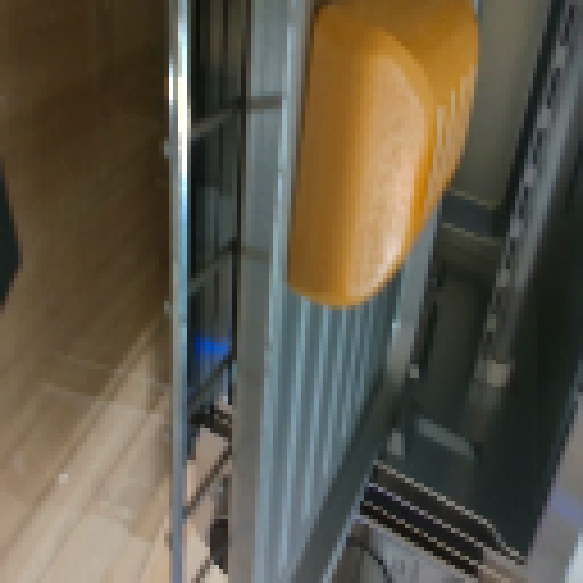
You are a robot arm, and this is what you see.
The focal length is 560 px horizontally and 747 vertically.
nearer the camera, the surface at column 439, row 298 or the bread located at column 375, row 143	the bread located at column 375, row 143
the surface at column 243, row 444 depth estimate	15.2 centimeters
the surface at column 248, row 302 vs the surface at column 334, row 380 farther	the surface at column 334, row 380
